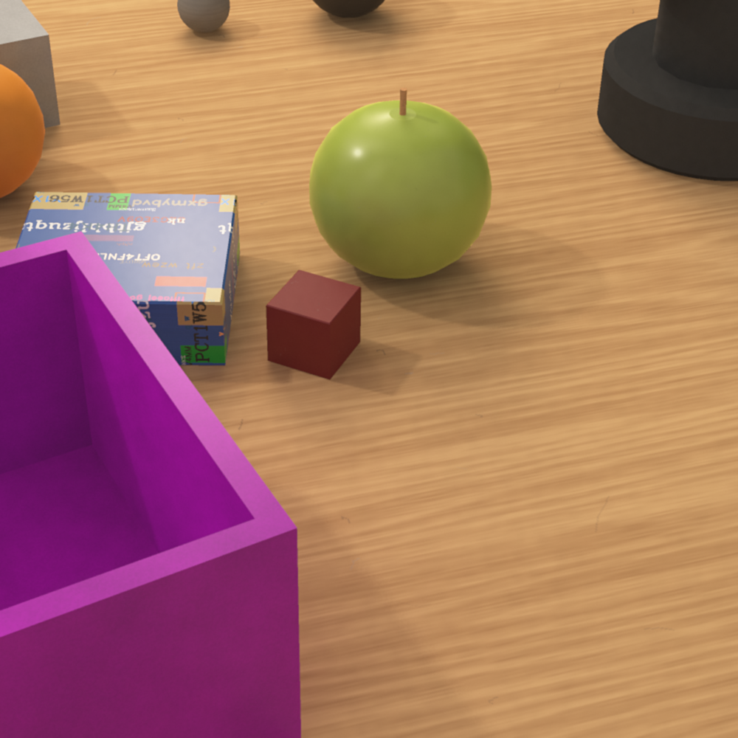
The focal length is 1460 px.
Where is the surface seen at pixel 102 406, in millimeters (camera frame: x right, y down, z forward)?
(-83, 12, 457)

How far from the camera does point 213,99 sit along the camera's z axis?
68.7 centimetres

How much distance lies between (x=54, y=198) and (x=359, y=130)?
12.1cm

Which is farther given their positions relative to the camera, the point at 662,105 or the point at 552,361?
the point at 662,105

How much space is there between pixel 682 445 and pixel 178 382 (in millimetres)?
191

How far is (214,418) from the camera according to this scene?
0.378 meters

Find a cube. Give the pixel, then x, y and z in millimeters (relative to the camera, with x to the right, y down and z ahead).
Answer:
(314,324), at (-19, -16, 509)

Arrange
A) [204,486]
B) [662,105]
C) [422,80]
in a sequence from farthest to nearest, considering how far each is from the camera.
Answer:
[422,80] > [662,105] > [204,486]

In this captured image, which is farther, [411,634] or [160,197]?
[160,197]

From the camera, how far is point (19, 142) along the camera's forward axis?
0.585 metres

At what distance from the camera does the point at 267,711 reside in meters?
0.381

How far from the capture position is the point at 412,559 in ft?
1.481

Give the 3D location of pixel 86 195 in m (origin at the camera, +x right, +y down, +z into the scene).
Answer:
(-0.109, -0.067, 0.563)

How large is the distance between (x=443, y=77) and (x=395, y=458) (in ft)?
0.917

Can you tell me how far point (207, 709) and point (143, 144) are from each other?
1.130 feet

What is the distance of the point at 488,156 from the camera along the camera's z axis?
64.9cm

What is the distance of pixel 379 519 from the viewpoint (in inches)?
18.32

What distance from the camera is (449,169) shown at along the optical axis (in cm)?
53.3
